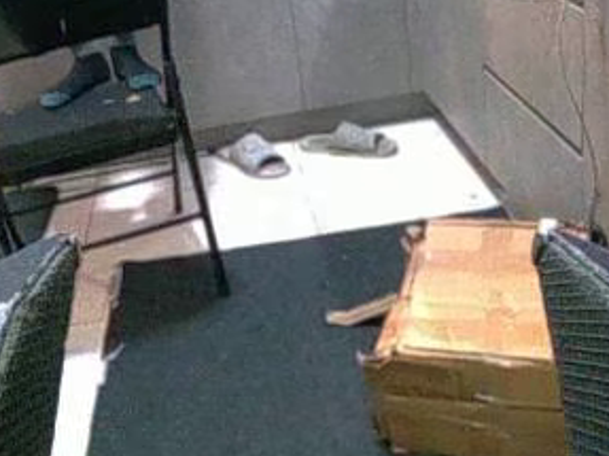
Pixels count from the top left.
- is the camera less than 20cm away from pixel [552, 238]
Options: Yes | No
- Yes
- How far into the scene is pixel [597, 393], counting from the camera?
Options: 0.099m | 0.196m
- 0.099m
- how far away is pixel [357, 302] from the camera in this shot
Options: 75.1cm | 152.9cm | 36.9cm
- 152.9cm
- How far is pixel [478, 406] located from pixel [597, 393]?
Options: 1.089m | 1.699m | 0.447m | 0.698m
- 1.089m
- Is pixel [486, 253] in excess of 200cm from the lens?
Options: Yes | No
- No
